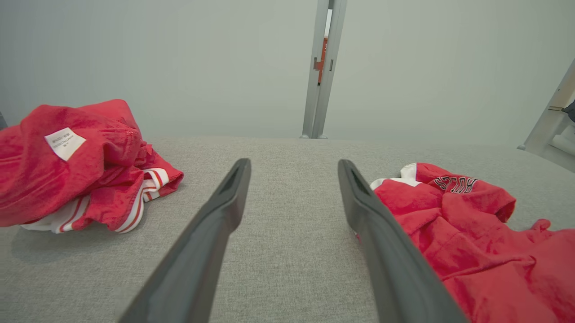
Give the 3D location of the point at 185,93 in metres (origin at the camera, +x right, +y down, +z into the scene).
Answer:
(-0.317, -0.190, 0.677)

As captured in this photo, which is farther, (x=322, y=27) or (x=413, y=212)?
(x=322, y=27)

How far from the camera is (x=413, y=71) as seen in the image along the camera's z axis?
718 mm

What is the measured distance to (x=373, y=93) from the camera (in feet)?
2.432

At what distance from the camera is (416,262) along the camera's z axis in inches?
2.33

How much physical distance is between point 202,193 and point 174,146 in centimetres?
15.6

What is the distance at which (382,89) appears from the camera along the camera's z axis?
0.738 metres

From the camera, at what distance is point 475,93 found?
780 millimetres

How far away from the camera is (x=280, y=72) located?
2.221ft

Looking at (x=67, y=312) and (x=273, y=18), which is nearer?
(x=67, y=312)

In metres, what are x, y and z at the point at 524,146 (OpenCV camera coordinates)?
(1.050, -0.037, 0.916)

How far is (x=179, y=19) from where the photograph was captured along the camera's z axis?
579 mm

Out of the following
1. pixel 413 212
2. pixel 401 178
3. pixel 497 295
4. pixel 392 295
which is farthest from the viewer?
pixel 401 178

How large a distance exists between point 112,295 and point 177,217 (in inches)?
3.56

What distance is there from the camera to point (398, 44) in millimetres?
671

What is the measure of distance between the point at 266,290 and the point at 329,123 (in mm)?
655

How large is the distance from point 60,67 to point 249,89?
0.545 metres
